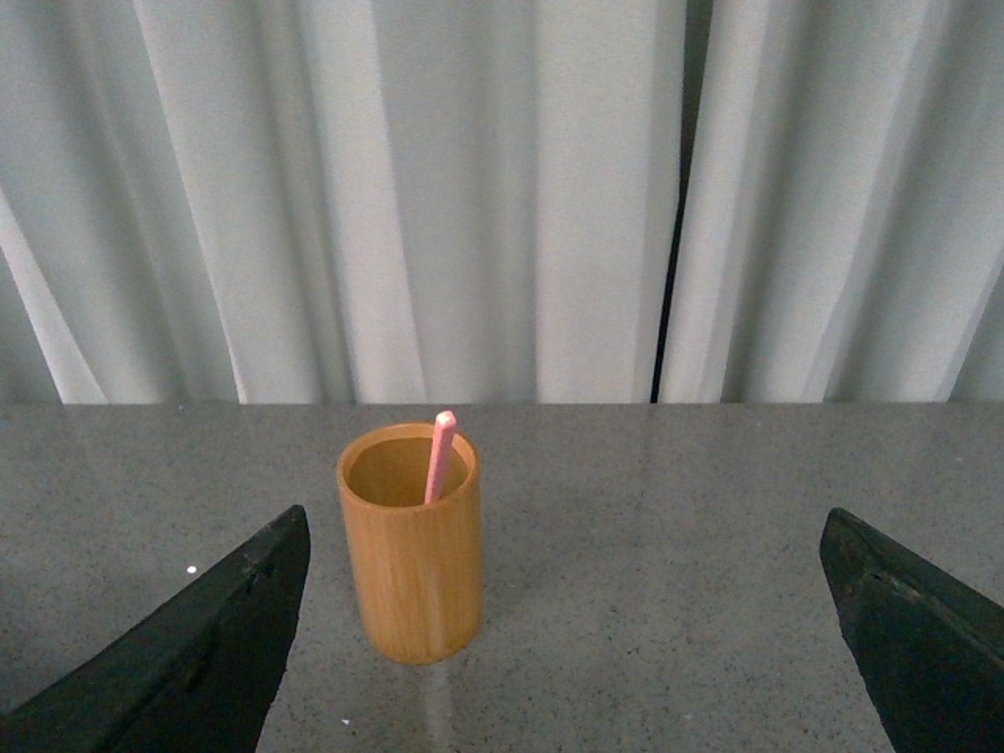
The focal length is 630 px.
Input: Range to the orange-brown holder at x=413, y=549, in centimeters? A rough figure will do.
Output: Around 34 cm.
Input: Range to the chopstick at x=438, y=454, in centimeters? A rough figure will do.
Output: Around 29 cm.
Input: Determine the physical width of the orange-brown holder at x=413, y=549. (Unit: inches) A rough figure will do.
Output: Around 3 in.
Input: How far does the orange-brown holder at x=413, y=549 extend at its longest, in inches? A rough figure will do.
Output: Around 6 in.
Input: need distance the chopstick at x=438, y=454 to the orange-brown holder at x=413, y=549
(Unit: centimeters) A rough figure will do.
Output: Around 8 cm.
